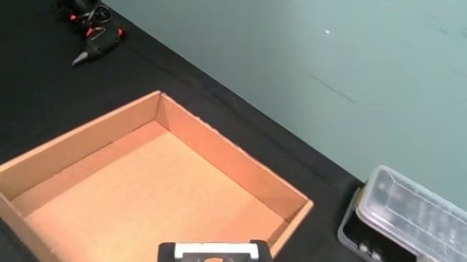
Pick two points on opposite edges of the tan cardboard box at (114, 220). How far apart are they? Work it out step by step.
Real size ≈ 21.3 cm
Endpoints: (37, 257), (250, 156)
Apparent size = √((250 − 37)² + (257 − 156)²) = 236 px
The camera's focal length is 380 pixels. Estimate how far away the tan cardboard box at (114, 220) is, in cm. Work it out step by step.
Depth = focal length × real size ÷ apparent size = 380 × 21.3 ÷ 236 = 34.3 cm
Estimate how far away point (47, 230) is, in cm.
30.4
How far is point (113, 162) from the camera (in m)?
0.37
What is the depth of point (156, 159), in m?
0.39
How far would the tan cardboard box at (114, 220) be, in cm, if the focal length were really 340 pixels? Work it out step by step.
Depth = focal length × real size ÷ apparent size = 340 × 21.3 ÷ 236 = 30.7 cm
